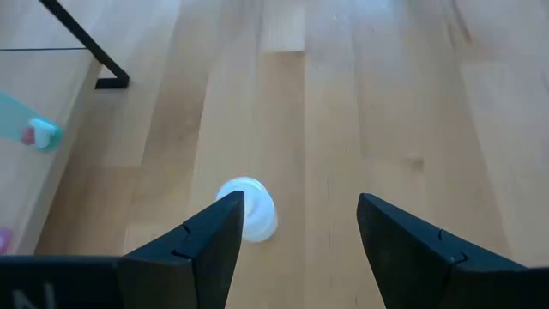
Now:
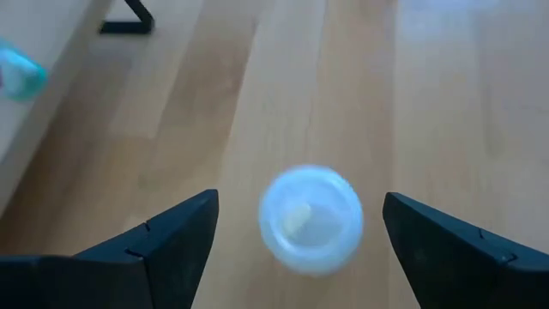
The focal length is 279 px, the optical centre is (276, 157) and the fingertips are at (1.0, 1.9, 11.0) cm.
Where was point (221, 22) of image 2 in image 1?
[182, 77]
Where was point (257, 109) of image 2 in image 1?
[213, 140]
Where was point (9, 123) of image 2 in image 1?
[41, 169]
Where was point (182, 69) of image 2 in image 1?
[155, 114]
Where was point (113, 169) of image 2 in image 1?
[111, 192]
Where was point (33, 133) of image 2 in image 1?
[56, 173]
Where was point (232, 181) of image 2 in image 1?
[200, 195]
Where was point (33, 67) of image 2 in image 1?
[54, 127]
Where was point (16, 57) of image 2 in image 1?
[43, 123]
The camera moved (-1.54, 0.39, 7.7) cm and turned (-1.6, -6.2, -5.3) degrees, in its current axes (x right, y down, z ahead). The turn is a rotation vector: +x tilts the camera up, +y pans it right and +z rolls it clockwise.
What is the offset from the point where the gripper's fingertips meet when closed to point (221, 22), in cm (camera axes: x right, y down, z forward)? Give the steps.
Same point in image 1: (182, 77)
Lens distortion: small
Without the rotation = (182, 77) rotated by (1.6, 6.2, 5.3) degrees = (222, 64)
Shift in y = 64 - 22 = 42 px
Pixels from centre = 64 - 157 = -93 px
Depth = (focal length × move down - pixels from centre × move ahead) / shift = (279 × 0.39 - (-93) × 7.7) / 42 = (108.81 - (-716.1)) / 42 = 824.91 / 42 = 19.6 cm
Right of the camera = (x - centre x) × depth / focal length = (221 - 276) × 19.6 / 279 = -3.9 cm
Down from the camera = (y - centre y) × depth / focal length = (22 - 157) × 19.6 / 279 = -9.5 cm
From the fingertips = (right, down, depth) - fingertips = (-3.9, -9.5, 19.6) - (1.0, 1.9, 11.0) = (-4.9, -11.4, 8.6) cm
Between the fingers? no
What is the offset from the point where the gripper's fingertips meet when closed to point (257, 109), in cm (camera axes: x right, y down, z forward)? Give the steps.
Same point in image 1: (213, 140)
Lens distortion: small
Without the rotation = (213, 140) rotated by (1.6, 6.2, 5.3) degrees = (246, 128)
Shift in y = 128 - 109 = 19 px
Pixels from centre = 128 - 157 = -29 px
Depth = (focal length × move down - pixels from centre × move ahead) / shift = (279 × 0.39 - (-29) × 7.7) / 19 = (108.81 - (-223.3)) / 19 = 332.11 / 19 = 17.5 cm
Right of the camera = (x - centre x) × depth / focal length = (257 - 276) × 17.5 / 279 = -1.2 cm
Down from the camera = (y - centre y) × depth / focal length = (109 - 157) × 17.5 / 279 = -3.0 cm
From the fingertips = (right, down, depth) - fingertips = (-1.2, -3.0, 17.5) - (1.0, 1.9, 11.0) = (-2.2, -4.9, 6.5) cm
Between the fingers? no
